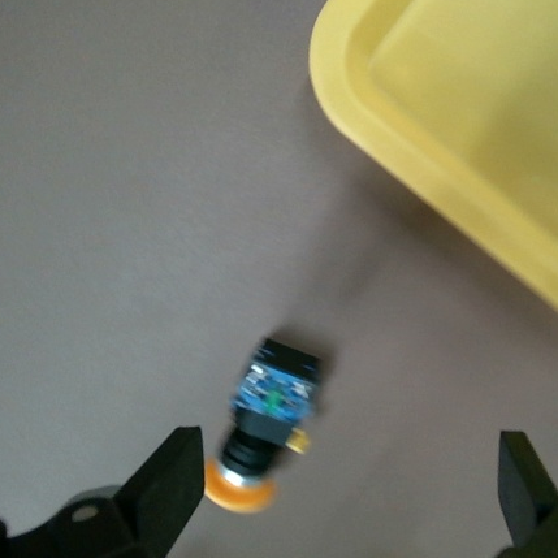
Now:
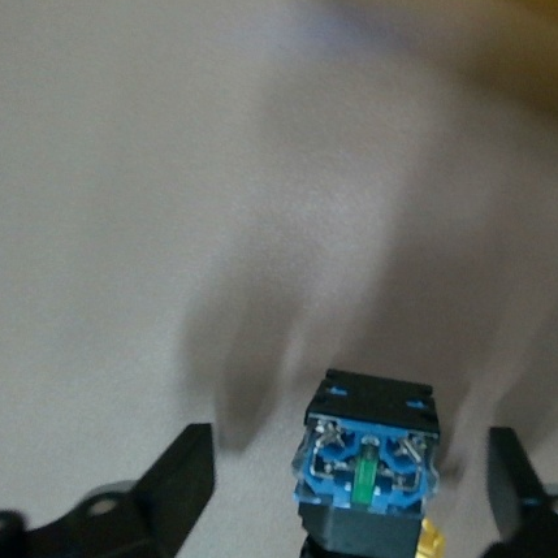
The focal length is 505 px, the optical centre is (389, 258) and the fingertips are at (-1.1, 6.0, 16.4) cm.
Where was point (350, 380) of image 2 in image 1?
[276, 347]
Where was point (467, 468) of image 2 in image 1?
[332, 410]
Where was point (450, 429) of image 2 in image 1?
[326, 386]
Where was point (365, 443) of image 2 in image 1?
[278, 382]
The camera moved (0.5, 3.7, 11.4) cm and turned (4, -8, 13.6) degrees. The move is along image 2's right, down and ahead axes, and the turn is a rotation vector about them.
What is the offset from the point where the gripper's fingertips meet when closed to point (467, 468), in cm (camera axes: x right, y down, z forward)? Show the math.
In image 1: (332, 410)
Lens distortion: small
Corrected for the turn = (332, 410) rotated by (-4, 8, -13.6) degrees = (444, 450)
Shift in x = 444 - 467 = -23 px
Pixels from centre = 444 - 389 = 55 px
Depth = (focal length × move right - pixels from centre × move ahead) / shift = (505 × 0.5 - 55 × 11.4) / (-23) = (252.5 - 627) / (-23) = -374.5 / (-23) = 16.3 cm
Right of the camera = (x - centre x) × depth / focal length = (467 - 389) × 16.3 / 505 = 2.5 cm
Down from the camera = (y - centre y) × depth / focal length = (468 - 258) × 16.3 / 505 = 6.8 cm
From the fingertips = (right, down, depth) - fingertips = (2.5, 6.8, 16.3) - (-1.1, 6.0, 16.4) = (3.6, 0.8, -0.1) cm
Between the fingers? maybe
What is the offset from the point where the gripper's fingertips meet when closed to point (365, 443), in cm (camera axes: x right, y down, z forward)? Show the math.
In image 1: (278, 382)
Lens distortion: small, but the shift is too small to rely on once the turn is undone
Depth ≈ 12.3 cm
Right of the camera = (x - centre x) × depth / focal length = (365 - 389) × 12.3 / 505 = -0.6 cm
Down from the camera = (y - centre y) × depth / focal length = (443 - 258) × 12.3 / 505 = 4.5 cm
From the fingertips = (right, down, depth) - fingertips = (-0.6, 4.5, 12.3) - (-1.1, 6.0, 16.4) = (0.5, -1.5, -4.1) cm
Between the fingers? no
